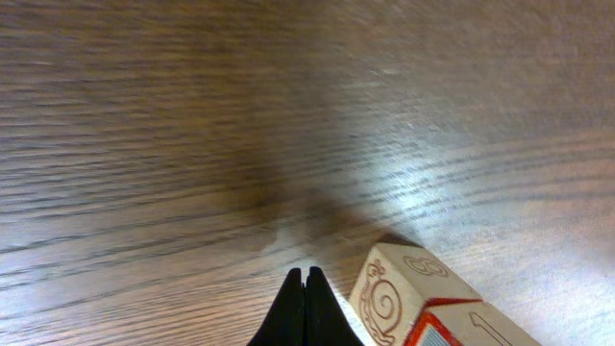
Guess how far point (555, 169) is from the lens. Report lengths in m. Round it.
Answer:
roughly 0.15 m
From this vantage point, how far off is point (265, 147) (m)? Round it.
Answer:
roughly 0.09 m
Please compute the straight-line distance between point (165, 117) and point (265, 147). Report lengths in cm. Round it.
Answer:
roughly 3 cm
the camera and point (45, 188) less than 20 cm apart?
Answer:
yes
